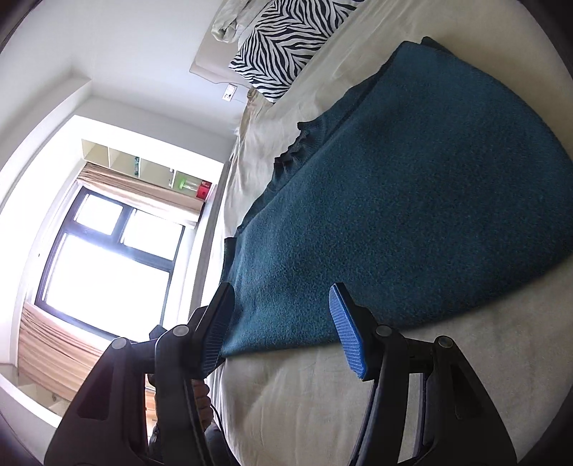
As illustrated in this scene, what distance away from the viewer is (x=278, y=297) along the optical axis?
0.796 ft

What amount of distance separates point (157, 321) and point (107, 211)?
1396mm

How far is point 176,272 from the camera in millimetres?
2133

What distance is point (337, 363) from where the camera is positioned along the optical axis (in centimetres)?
14.9

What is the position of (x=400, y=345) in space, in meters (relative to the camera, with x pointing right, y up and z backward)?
(0.044, -0.042, -0.063)

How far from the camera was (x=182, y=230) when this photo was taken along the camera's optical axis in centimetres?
242.3

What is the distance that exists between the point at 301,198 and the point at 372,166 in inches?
4.03

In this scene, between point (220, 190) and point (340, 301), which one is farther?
point (220, 190)

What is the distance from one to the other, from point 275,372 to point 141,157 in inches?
91.27

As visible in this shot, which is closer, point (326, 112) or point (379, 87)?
point (379, 87)

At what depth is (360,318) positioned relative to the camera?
83 millimetres

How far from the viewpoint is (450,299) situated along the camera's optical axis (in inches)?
3.63

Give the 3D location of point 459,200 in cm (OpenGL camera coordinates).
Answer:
(11.1, 1.8, -10.2)

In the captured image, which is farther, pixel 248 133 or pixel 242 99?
pixel 242 99

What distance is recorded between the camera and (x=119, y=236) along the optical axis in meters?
1.966

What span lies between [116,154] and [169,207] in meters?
0.933

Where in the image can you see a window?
(107, 258)

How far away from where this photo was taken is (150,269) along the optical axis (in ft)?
6.730

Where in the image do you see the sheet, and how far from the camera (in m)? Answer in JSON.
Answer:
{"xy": [358, 394], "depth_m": 0.118}
